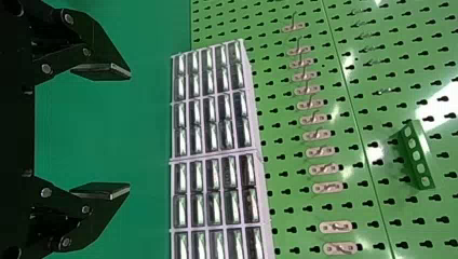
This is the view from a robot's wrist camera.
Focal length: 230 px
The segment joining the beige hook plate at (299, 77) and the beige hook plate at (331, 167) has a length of 0.298 m.
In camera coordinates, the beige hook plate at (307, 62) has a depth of 0.752 m.
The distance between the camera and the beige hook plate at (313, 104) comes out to 0.704 m.
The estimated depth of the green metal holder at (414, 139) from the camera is 0.549 m.
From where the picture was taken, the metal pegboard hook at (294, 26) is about 0.807 m away.
